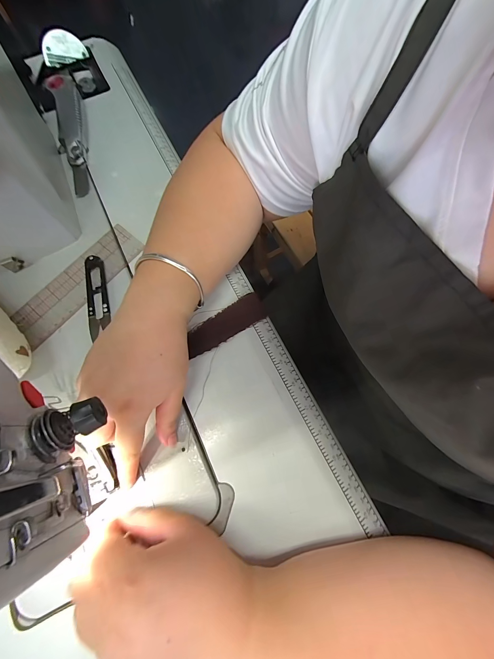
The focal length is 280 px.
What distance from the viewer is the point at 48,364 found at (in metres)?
0.28

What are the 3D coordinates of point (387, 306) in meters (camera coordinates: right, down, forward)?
(0.107, -0.018, 0.212)

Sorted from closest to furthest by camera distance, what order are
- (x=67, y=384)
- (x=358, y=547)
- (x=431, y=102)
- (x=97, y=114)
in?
(x=431, y=102), (x=358, y=547), (x=67, y=384), (x=97, y=114)

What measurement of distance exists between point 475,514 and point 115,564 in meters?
0.38

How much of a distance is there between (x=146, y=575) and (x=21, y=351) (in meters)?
0.22

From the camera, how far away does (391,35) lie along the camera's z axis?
156mm

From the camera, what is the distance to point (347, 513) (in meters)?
0.24

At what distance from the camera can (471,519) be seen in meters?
0.32

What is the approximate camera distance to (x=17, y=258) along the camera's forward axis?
0.31 metres

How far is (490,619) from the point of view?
16.1 cm

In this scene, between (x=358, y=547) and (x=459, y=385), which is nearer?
(x=459, y=385)

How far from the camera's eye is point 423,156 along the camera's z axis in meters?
0.17

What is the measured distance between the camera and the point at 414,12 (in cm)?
15.0

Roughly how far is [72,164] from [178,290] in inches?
10.65

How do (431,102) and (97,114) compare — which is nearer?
(431,102)

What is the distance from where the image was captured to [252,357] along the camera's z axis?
281 mm

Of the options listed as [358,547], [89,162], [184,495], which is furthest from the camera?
[89,162]

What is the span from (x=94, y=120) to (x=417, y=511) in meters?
0.67

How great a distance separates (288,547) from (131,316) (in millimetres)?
227

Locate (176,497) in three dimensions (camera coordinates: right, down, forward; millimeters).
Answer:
(-63, 150, 248)

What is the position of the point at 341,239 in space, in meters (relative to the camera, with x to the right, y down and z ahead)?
(0.076, -0.072, 0.222)

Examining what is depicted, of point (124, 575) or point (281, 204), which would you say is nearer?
point (124, 575)

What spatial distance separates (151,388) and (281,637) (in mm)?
175
